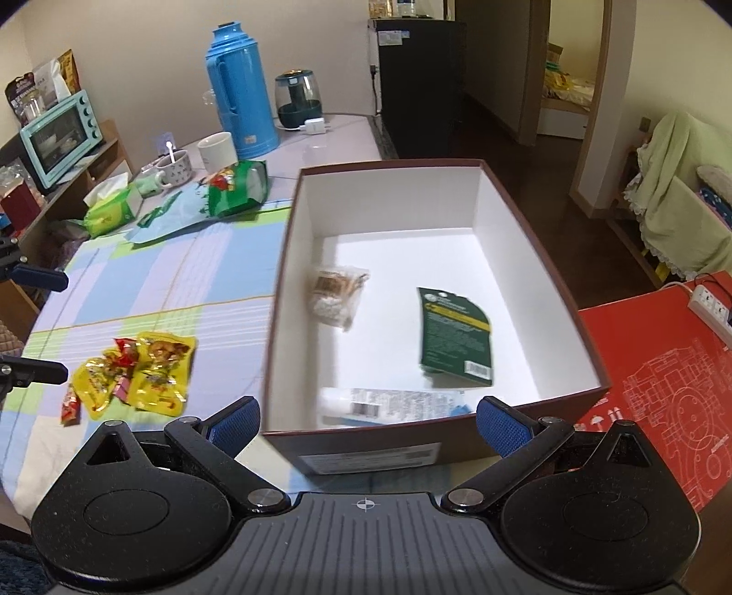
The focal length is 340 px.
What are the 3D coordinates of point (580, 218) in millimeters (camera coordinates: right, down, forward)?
(1317, -600, 1724)

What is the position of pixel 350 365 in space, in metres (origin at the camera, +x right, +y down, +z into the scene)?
(-0.015, 0.051, 0.360)

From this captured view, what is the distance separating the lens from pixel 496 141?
2.41 m

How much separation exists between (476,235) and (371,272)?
17.1 centimetres

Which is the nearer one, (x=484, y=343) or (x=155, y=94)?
(x=484, y=343)

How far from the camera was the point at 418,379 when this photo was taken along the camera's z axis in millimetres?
344

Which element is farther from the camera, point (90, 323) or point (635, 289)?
point (635, 289)

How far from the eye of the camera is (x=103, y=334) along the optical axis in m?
0.42

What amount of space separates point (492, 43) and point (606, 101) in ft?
5.28

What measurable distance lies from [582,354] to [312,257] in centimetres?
35.6

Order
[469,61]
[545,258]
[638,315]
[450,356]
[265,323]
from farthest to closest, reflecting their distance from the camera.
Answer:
[469,61]
[638,315]
[265,323]
[450,356]
[545,258]

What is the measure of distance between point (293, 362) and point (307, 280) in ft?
0.45

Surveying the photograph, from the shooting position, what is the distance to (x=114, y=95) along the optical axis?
3.190 ft

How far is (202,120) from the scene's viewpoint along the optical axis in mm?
1191

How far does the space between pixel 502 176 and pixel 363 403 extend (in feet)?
7.25

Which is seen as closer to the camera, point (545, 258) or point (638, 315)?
point (545, 258)

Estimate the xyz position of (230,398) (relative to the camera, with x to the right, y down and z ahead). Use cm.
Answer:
(-14.4, 8.8, 34.1)

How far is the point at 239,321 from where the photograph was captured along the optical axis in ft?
1.34

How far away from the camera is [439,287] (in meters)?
0.42

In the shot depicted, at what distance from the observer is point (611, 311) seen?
1.595 ft

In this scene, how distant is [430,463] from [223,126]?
819 millimetres

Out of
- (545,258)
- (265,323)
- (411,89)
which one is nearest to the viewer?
(545,258)

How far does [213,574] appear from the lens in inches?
1.31
